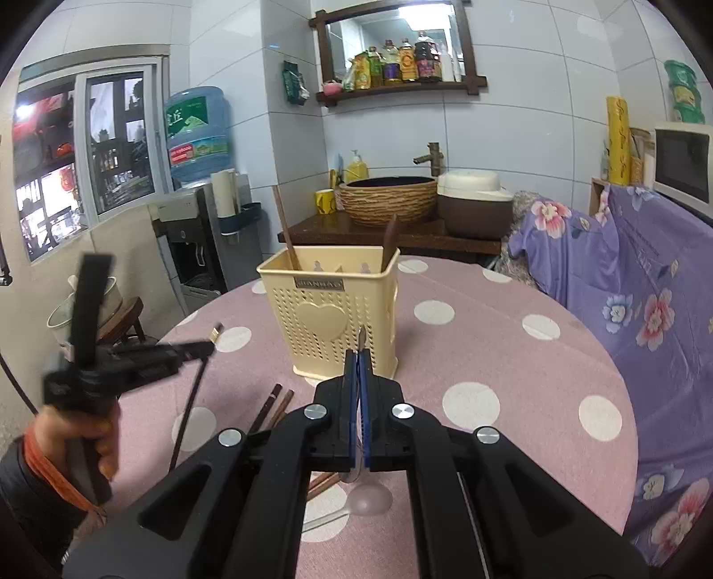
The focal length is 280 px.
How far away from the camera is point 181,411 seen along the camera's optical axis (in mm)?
288

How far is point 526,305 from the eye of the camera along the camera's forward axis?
420 millimetres

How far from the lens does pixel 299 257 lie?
33.5 centimetres

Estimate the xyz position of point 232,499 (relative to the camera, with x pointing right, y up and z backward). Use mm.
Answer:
(-28, -48, -44)

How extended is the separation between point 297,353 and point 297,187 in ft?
3.027

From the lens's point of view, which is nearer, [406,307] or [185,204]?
[406,307]

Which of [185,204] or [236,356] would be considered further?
[185,204]

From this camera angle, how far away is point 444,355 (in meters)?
0.350

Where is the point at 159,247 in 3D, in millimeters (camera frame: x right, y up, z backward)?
(-860, 176, -966)

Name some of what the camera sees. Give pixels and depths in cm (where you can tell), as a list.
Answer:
- spoon handle [362, 338]
- cream holder [332, 311]: 27.2 cm

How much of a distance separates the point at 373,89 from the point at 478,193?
2.280ft

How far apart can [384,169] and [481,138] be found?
18.62 inches

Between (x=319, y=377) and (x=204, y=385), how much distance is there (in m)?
0.174

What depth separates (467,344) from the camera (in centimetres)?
36.3

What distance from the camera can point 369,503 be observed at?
18.7cm

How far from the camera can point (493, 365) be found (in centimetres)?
31.7

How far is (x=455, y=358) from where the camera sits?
1.117ft

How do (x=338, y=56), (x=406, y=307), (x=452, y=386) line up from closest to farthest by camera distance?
(x=452, y=386) → (x=406, y=307) → (x=338, y=56)
